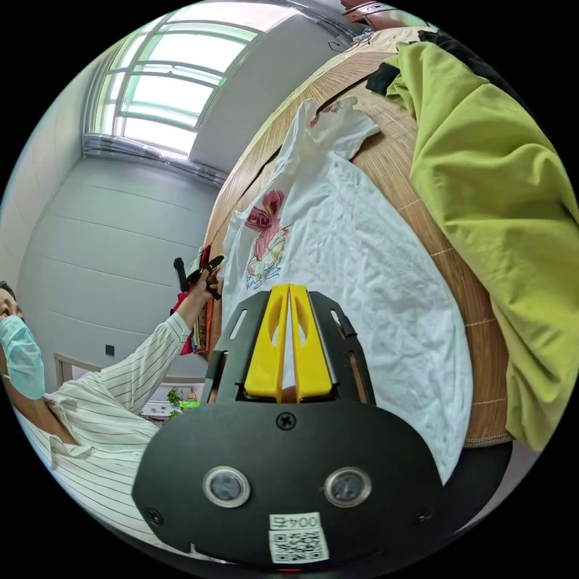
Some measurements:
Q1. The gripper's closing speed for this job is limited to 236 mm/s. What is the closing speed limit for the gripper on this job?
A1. 236 mm/s

Q2. Tell me how far into the scene the white t-shirt at pixel (362, 259) sits, measured from the camera.
A2. Around 180 millimeters

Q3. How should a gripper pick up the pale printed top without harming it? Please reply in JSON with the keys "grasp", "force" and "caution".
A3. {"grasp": "pinch a plain edge or hem of the fabric", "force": "gentle but firm enough not to slip", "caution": "avoid pinching or scraping the printed design"}

Q4. Quick check: how far is point (394, 199) from the white t-shirt at pixel (362, 259)?
A4. Around 86 millimeters

Q5. between point (356, 207) and point (190, 362) which is further from camera
A5. Point (190, 362)

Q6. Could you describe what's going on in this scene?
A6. A gripper with yellow fingers is pointed at clothing spread on a wooden-looking surface, including a white top with a printed design and a lime-green piece of fabric. A person in a striped shirt and a face mask is on the left, with an arm reaching toward the surface. A large bright window is set high in the pale wall behind.

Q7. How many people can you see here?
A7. Just one.

